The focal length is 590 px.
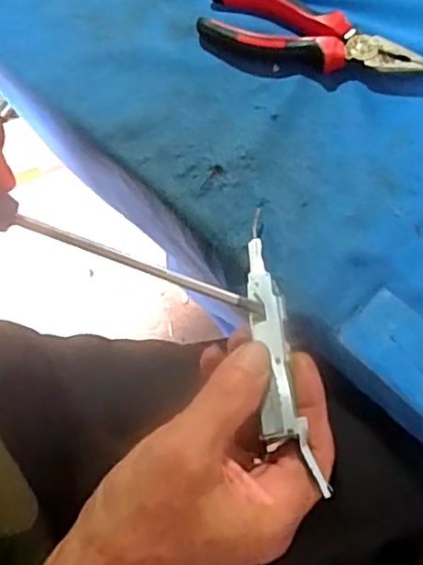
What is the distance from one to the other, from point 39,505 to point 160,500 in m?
0.111

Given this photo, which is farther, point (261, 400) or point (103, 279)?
point (103, 279)

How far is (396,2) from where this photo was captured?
1.308 feet

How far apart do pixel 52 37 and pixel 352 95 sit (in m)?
0.220

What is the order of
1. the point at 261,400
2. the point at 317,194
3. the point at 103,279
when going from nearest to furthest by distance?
the point at 261,400 → the point at 317,194 → the point at 103,279

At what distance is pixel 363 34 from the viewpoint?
1.218ft

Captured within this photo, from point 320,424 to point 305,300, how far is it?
0.063 m

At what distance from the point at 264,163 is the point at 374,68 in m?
0.101

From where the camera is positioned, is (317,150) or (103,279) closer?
(317,150)

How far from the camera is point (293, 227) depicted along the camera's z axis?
35.1 centimetres

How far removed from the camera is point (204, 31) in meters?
0.388

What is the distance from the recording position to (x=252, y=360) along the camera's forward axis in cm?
31.3

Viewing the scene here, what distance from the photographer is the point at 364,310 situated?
0.334 m

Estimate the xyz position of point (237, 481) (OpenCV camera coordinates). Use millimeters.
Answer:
(13, 88, 296)

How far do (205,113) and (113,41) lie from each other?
0.300ft

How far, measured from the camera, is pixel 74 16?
417 mm

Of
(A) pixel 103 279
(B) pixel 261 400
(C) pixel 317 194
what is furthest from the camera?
(A) pixel 103 279

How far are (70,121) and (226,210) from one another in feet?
0.409

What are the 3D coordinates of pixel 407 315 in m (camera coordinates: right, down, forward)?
(0.110, 0.017, 0.333)

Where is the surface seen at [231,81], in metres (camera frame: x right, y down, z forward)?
(0.013, -0.137, 0.386)

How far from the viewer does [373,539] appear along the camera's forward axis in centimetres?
37.9

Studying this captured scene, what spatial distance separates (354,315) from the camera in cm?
33.3
